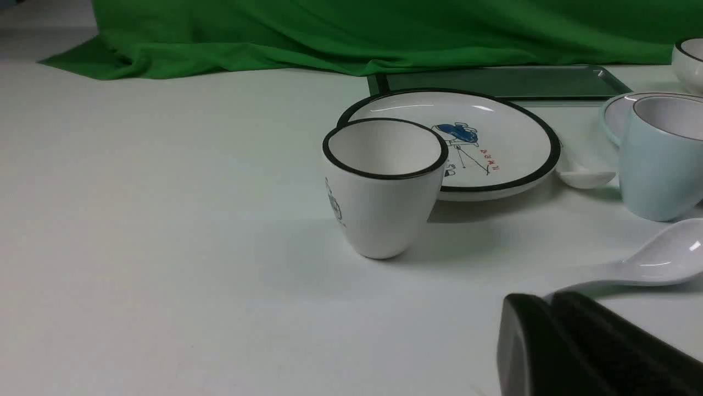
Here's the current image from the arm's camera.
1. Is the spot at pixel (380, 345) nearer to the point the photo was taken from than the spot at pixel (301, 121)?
Yes.
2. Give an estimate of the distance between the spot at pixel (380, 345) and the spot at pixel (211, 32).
46 cm or so.
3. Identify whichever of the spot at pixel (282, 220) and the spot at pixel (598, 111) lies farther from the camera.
The spot at pixel (598, 111), by depth.
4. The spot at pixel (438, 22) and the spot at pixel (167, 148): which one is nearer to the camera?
The spot at pixel (167, 148) is in front.
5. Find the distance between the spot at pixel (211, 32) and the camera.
Looks like 59 cm.
